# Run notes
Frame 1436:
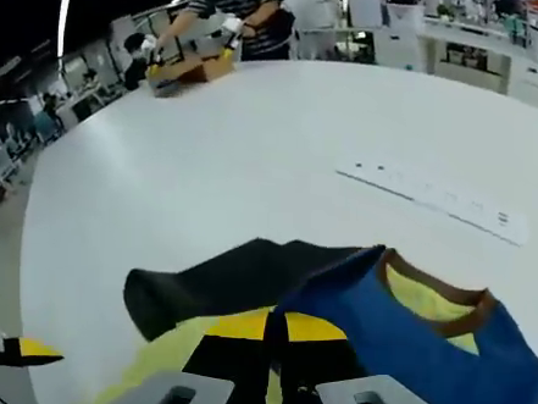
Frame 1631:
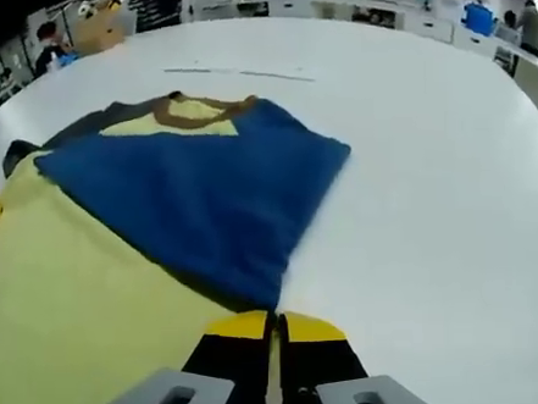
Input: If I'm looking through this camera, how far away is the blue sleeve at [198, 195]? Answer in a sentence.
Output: From where the picture was taken, the blue sleeve at [198, 195] is about 6.3 inches away.
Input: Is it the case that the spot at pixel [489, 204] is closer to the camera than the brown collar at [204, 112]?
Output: Yes.
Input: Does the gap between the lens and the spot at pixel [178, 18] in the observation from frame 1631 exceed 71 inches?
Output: No.
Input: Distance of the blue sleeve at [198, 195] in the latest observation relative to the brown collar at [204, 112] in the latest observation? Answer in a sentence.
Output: The blue sleeve at [198, 195] in the latest observation lies at a distance from the brown collar at [204, 112] in the latest observation of about 5.6 inches.
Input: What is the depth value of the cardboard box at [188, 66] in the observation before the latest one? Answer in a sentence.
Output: Measured from the camera, the cardboard box at [188, 66] in the observation before the latest one is 37.1 inches away.
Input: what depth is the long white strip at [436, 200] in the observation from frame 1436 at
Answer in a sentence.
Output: Relative to the camera, the long white strip at [436, 200] in the observation from frame 1436 sits at a depth of 11.3 inches.
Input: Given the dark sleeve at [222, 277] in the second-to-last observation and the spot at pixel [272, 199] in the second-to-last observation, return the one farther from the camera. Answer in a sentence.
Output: From the camera's viewpoint, the farther of the dark sleeve at [222, 277] in the second-to-last observation and the spot at pixel [272, 199] in the second-to-last observation is the spot at pixel [272, 199] in the second-to-last observation.
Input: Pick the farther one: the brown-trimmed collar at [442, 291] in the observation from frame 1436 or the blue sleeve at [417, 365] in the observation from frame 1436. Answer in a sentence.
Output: Looking at the brown-trimmed collar at [442, 291] in the observation from frame 1436 and the blue sleeve at [417, 365] in the observation from frame 1436, the one further back is the brown-trimmed collar.
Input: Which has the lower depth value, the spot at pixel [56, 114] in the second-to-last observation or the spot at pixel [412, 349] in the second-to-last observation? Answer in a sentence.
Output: In the depth comparison of the spot at pixel [56, 114] in the second-to-last observation and the spot at pixel [412, 349] in the second-to-last observation, the closer one is the spot at pixel [412, 349] in the second-to-last observation.
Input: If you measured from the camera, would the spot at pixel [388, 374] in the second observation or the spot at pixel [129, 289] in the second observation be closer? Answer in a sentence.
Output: Between the spot at pixel [129, 289] in the second observation and the spot at pixel [388, 374] in the second observation, the nearer to the camera turns out to be the spot at pixel [388, 374] in the second observation.
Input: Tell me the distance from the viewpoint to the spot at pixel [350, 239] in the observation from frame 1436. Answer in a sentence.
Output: The distance from the camera to the spot at pixel [350, 239] in the observation from frame 1436 is 11.0 inches.
